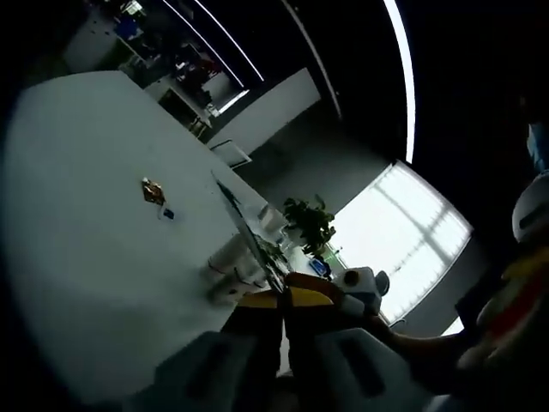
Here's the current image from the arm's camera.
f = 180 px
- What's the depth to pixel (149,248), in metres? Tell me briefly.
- Seen from the camera, pixel (149,248) lies at a depth of 0.233 metres.
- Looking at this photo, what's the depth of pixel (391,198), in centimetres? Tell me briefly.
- Pixel (391,198) lies at roughly 231.6 centimetres from the camera.
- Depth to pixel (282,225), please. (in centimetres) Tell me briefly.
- Measured from the camera, pixel (282,225) is 31.3 centimetres away.
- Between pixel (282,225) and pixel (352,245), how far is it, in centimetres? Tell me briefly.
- Pixel (282,225) lies at a distance from pixel (352,245) of about 233.7 centimetres.
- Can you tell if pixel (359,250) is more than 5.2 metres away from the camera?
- Nope.
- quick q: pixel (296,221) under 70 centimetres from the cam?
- Nope.
